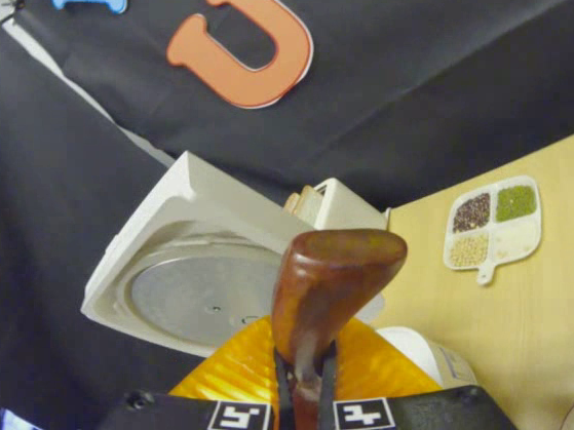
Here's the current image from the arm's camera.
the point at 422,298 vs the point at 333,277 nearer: the point at 333,277
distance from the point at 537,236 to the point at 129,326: 48.0 cm
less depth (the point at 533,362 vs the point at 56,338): the point at 533,362
